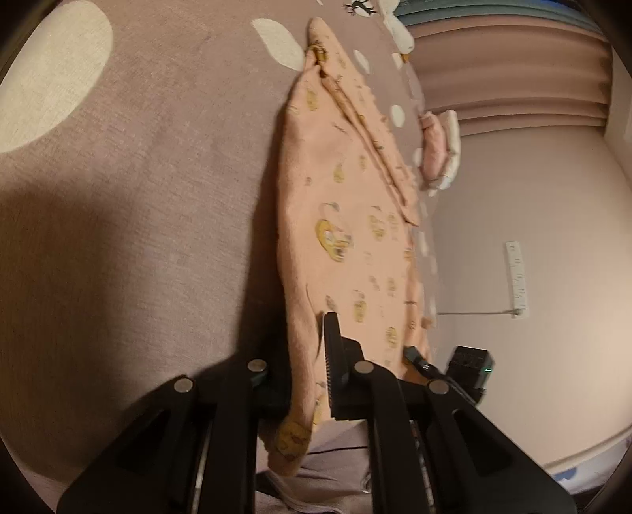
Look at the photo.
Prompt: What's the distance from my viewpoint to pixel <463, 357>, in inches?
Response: ~12.0 in

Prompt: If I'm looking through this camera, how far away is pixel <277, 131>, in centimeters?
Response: ~13.1 cm

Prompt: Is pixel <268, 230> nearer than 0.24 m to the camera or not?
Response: yep

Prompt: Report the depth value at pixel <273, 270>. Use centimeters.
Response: ~11.5 cm

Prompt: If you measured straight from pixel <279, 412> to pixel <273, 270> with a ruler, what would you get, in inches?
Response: ~2.6 in

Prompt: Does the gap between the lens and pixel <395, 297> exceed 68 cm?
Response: nope

